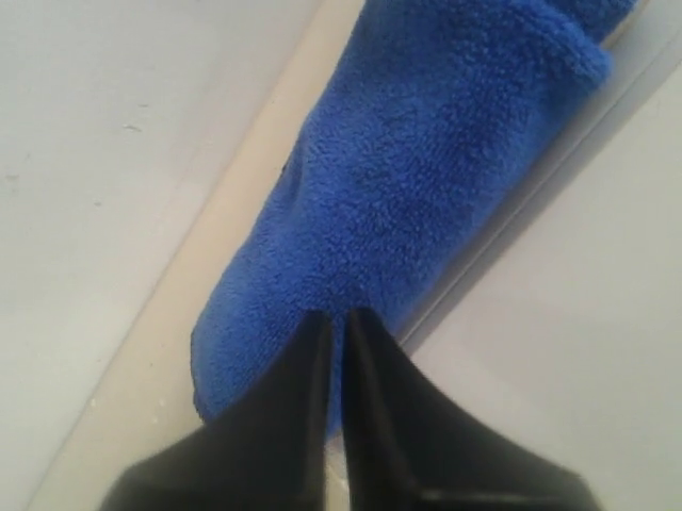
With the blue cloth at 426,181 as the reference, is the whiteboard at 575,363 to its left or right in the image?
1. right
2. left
1.
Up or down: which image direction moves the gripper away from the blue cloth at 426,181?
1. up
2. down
2.
